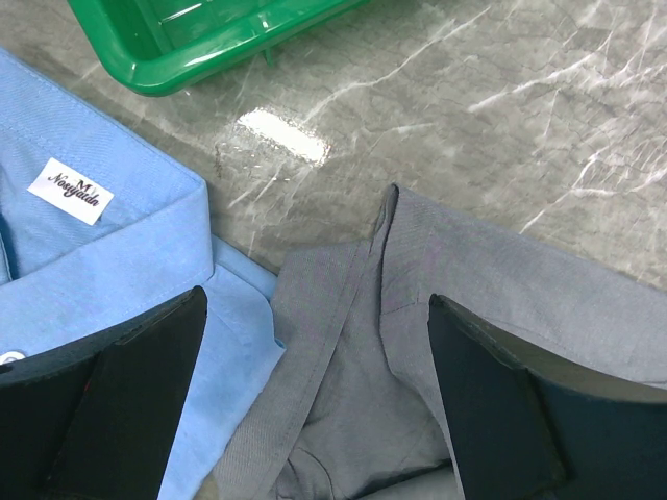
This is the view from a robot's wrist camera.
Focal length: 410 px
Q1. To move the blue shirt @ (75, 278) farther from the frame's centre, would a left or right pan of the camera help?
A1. right

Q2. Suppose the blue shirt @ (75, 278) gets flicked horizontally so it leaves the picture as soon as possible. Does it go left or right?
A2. left

